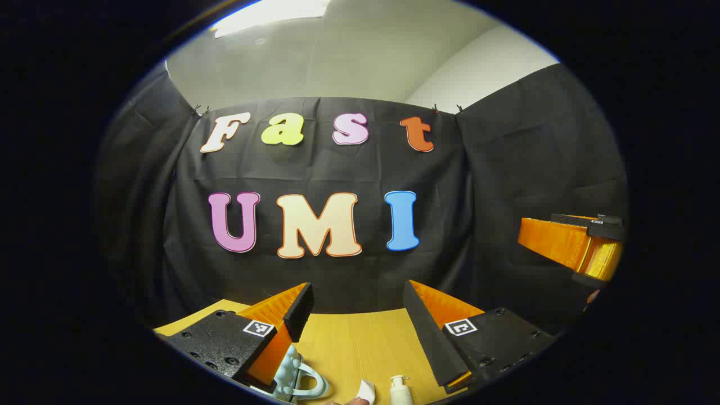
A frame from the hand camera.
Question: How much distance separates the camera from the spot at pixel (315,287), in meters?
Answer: 0.676 m

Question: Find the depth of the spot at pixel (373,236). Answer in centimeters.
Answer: 74.5 cm

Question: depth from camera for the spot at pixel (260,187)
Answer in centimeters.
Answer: 70.7 cm

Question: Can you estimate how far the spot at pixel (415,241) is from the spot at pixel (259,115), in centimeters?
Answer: 112.4 cm

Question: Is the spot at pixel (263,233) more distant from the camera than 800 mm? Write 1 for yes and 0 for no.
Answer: 0

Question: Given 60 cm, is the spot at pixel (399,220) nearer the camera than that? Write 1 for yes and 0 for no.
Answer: 0

